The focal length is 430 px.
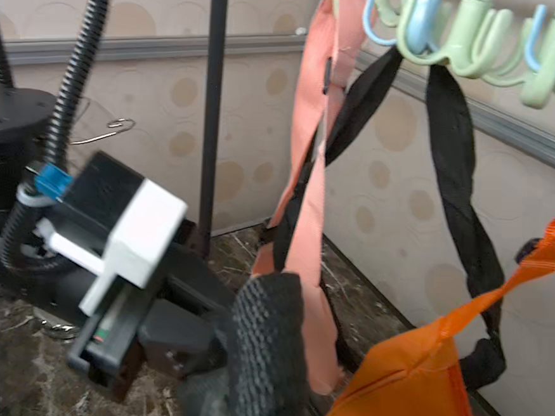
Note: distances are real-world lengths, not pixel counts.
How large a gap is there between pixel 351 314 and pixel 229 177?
0.390 meters

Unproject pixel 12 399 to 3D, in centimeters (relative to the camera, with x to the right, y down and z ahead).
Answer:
(-40.5, 26.8, 63.2)

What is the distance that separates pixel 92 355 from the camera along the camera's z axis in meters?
0.208

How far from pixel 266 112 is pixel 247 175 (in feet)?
0.512

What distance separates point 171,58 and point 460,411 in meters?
0.646

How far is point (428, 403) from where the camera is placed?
37.1 cm

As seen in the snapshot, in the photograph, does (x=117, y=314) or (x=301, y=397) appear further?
(x=117, y=314)

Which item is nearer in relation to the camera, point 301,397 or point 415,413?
point 301,397

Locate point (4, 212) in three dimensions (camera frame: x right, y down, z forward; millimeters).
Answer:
(-150, 2, 220)

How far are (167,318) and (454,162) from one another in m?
0.258

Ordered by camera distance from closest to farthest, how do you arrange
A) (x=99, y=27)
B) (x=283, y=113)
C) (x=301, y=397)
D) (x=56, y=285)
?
(x=301, y=397), (x=99, y=27), (x=56, y=285), (x=283, y=113)

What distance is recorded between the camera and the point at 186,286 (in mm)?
232

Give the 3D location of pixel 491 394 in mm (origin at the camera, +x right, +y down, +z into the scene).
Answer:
(368, 299, 817)

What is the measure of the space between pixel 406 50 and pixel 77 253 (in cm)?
23.3

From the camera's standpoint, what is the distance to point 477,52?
0.880ft

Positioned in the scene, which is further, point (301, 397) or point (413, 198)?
point (413, 198)

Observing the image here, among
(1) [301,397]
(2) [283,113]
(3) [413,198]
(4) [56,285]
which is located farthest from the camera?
(2) [283,113]

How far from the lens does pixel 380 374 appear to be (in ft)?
1.225

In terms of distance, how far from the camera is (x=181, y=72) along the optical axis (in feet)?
2.609

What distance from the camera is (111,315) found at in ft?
0.700

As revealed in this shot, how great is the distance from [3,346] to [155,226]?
0.690 metres

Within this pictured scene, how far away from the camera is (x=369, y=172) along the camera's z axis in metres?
0.942

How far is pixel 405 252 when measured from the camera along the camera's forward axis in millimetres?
911
